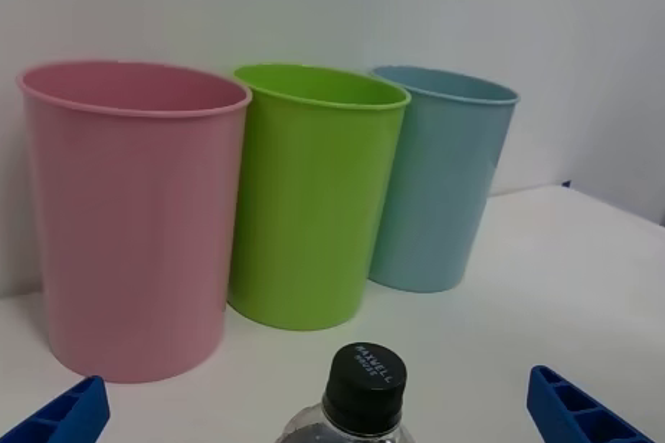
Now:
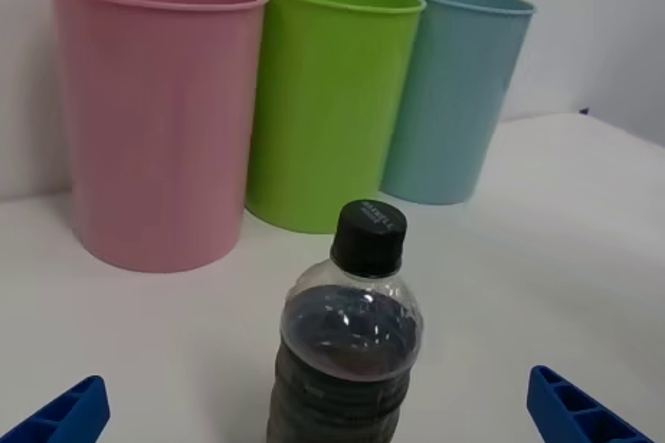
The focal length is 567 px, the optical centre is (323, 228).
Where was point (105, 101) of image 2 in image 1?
[79, 209]
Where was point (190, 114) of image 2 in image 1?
[169, 220]
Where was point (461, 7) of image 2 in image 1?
[445, 99]
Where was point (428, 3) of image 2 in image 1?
[412, 96]
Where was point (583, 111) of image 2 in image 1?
[565, 184]
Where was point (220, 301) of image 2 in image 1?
[201, 415]
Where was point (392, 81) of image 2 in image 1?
[378, 174]
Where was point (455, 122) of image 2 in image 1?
[443, 210]
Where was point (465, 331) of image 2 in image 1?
[465, 441]
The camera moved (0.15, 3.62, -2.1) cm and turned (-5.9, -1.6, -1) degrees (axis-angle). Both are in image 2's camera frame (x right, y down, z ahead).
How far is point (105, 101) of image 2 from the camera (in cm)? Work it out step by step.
Same point in image 1: (79, 209)
Lens distortion: small
With the camera's turn undone = (79, 209) rotated by (5.9, 1.6, 1) degrees = (96, 147)
Shift in y = 147 - 101 = 46 px
Pixels from centre = 147 - 228 = -81 px
Depth = (focal length × move down - pixels from centre × move ahead) / shift = (567 × 3.62 - (-81) × (-2.1)) / 46 = (2052.54 - 170.1) / 46 = 1882.44 / 46 = 40.9 cm
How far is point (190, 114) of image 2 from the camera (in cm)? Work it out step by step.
Same point in image 1: (169, 220)
Lens distortion: small
With the camera's turn undone = (169, 220) rotated by (5.9, 1.6, 1) degrees = (186, 159)
Shift in y = 159 - 114 = 45 px
Pixels from centre = 159 - 228 = -69 px
Depth = (focal length × move down - pixels from centre × move ahead) / shift = (567 × 3.62 - (-69) × (-2.1)) / 45 = (2052.54 - 144.9) / 45 = 1907.64 / 45 = 42.4 cm
